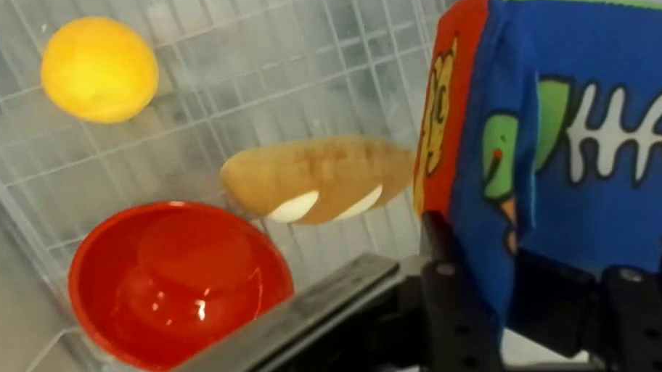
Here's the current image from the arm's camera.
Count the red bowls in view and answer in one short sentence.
There is one red bowl.
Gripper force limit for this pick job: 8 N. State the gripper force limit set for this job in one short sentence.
The gripper force limit is 8 N.
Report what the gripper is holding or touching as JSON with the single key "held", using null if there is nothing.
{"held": "blue and red soft fabric object with a fish skeleton picture"}
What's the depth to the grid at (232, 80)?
387 millimeters.
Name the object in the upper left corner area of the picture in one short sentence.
It is a round yellow object that looks like a ball or a fruit.
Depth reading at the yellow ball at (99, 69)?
320 millimeters.
